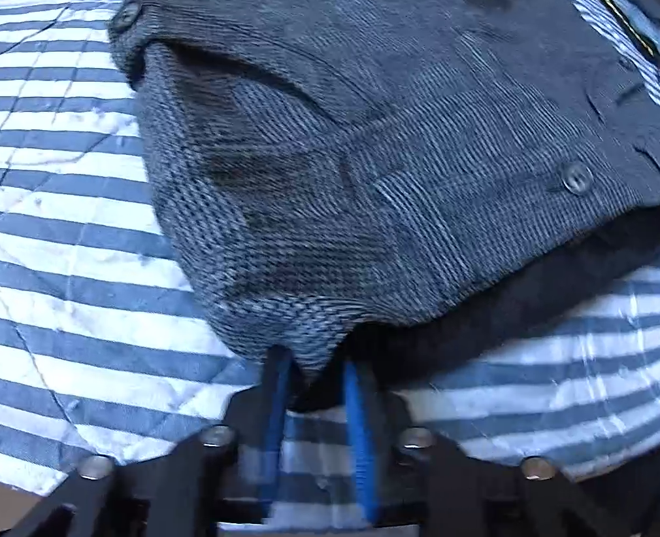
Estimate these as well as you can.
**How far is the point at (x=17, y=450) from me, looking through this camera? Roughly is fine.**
Looks like 9 cm.

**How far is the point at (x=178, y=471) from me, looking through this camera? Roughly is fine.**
Looks like 7 cm.

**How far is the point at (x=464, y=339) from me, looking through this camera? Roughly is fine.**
Looks like 14 cm.

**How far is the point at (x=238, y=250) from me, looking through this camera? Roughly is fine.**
Looks like 11 cm.

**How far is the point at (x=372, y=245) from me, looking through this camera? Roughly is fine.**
Looks like 14 cm.

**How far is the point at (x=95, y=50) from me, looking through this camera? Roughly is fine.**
Looks like 15 cm.

